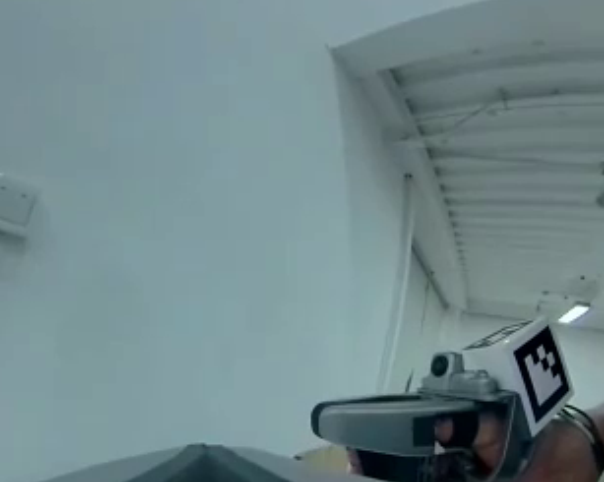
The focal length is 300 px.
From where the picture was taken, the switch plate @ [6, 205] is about 31.1cm away.
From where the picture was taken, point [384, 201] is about 177.8cm away.
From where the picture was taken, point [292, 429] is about 96.7cm away.
